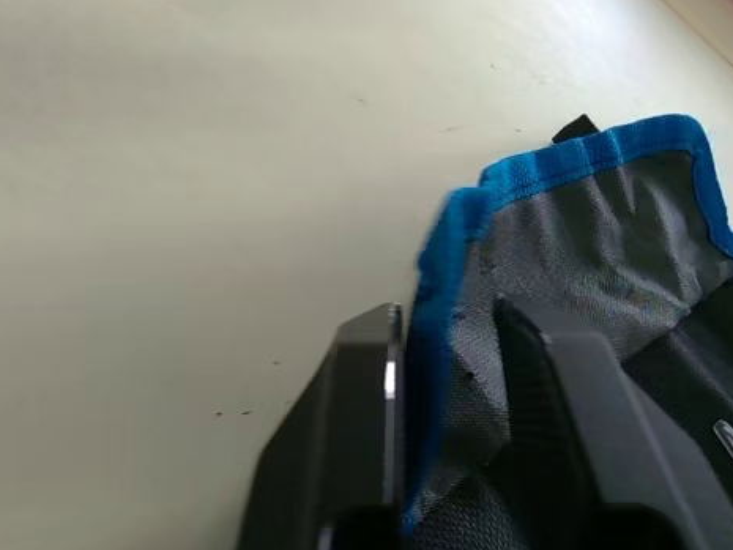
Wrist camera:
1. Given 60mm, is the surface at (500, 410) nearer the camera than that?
no
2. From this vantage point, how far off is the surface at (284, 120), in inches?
5.8in
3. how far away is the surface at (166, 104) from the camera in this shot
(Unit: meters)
0.138m
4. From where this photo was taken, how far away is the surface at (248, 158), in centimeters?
13.6cm
